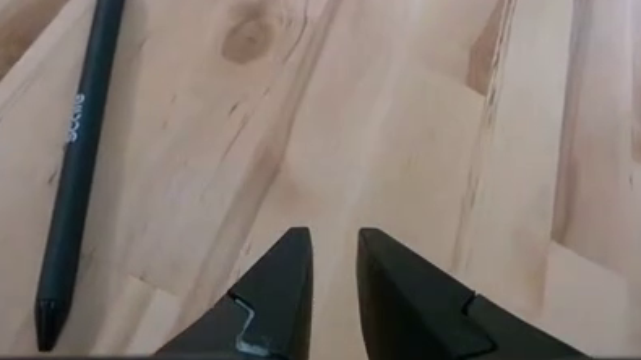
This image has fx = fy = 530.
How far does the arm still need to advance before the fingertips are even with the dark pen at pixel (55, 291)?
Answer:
~3 cm
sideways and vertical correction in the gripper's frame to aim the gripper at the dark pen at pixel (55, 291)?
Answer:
left: 8 cm, then down: 3 cm
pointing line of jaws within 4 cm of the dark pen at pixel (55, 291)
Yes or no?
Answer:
no
